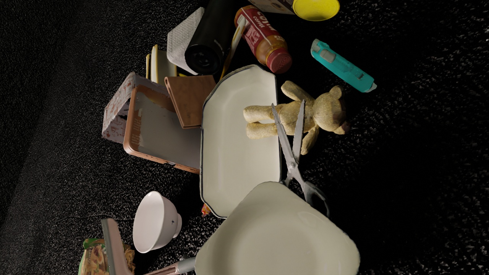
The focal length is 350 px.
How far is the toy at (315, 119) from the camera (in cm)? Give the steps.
Edges: (243, 116), (346, 116)
Real size across the view ≈ 14.5 cm
Size in the image = 346 - 243 = 103 px
Depth = focal length × real size / size in the image = 350 × 14.5 / 103 = 49.3 cm
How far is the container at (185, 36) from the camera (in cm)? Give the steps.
Edges: (200, 7), (193, 75)
Real size across the view ≈ 15.3 cm
Size in the image = √((200 - 193)² + (75 - 7)²) = 68 px
Depth = focal length × real size / size in the image = 350 × 15.3 / 68 = 78.8 cm
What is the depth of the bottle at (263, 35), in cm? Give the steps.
Edges: (240, 8), (286, 71)
Real size across the view ≈ 14.0 cm
Size in the image = √((286 - 240)² + (71 - 8)²) = 78 px
Depth = focal length × real size / size in the image = 350 × 14.0 / 78 = 62.8 cm
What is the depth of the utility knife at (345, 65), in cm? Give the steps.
Edges: (311, 44), (373, 90)
Real size across the view ≈ 11.1 cm
Size in the image = √((373 - 311)² + (90 - 44)²) = 77 px
Depth = focal length × real size / size in the image = 350 × 11.1 / 77 = 50.5 cm
